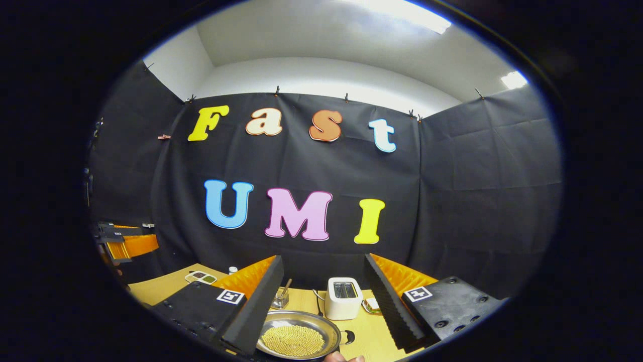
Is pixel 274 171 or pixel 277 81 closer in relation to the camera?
pixel 274 171

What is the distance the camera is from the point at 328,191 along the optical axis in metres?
0.959

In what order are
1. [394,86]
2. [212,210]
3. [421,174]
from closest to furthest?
[212,210] → [421,174] → [394,86]

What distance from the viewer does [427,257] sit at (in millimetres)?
786

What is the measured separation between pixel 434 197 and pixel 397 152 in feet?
1.466

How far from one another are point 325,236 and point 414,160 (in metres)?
0.859

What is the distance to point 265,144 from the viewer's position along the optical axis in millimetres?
998

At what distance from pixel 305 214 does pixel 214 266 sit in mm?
777

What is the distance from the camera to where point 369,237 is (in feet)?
3.020

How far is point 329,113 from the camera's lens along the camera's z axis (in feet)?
3.527

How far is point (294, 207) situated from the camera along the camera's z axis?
927mm

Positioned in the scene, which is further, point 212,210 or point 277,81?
point 277,81

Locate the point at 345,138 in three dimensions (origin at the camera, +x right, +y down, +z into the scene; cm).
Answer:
(15.6, -35.1, 103.9)

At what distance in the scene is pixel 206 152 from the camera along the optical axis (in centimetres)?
86.0

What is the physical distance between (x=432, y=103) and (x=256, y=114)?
205.3cm

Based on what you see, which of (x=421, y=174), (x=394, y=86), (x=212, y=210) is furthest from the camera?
(x=394, y=86)

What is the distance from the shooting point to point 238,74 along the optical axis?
3.752ft

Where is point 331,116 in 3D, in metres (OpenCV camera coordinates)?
(0.063, -0.556, 1.069)

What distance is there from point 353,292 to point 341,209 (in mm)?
545

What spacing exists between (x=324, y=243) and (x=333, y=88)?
1498 mm

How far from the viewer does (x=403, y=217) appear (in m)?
0.954

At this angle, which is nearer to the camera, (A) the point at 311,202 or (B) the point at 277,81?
(A) the point at 311,202

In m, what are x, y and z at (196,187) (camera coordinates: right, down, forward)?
(-0.816, 0.023, 0.820)
